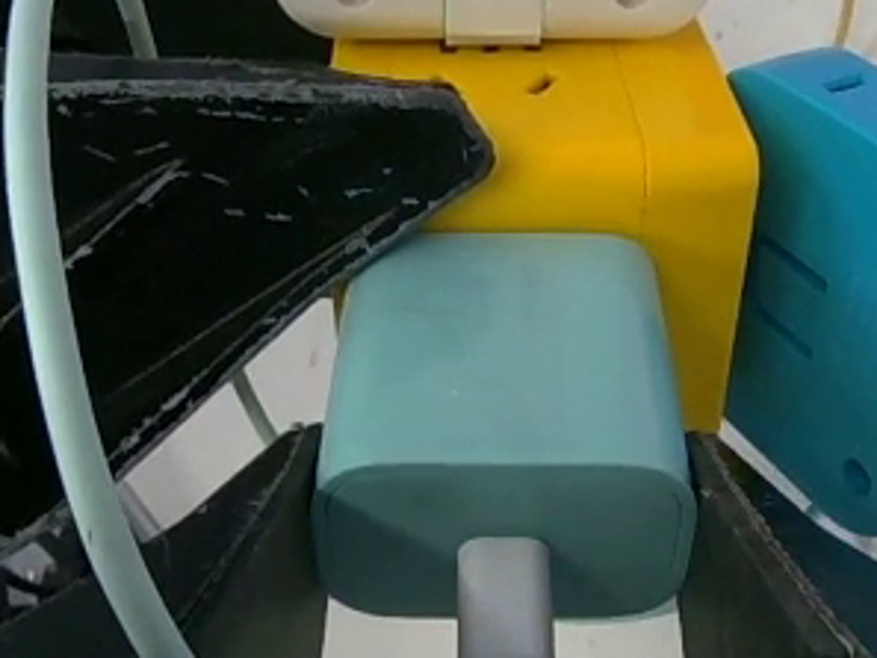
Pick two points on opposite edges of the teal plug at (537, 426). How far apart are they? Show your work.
Actual size ≈ 4.0 cm
Edges: (326, 426), (680, 426)
Apparent size = 680 − 326 = 354 px
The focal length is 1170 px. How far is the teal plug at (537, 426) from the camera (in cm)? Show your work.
Distance from the camera = focal length × actual size ÷ apparent size = 1170 × 4.0 ÷ 354 = 13.2 cm
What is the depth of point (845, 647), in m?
0.08
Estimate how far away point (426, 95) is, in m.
0.14
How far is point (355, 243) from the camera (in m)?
0.14
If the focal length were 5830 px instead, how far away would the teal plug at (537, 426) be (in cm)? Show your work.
Distance from the camera = focal length × actual size ÷ apparent size = 5830 × 4.0 ÷ 354 = 65.9 cm
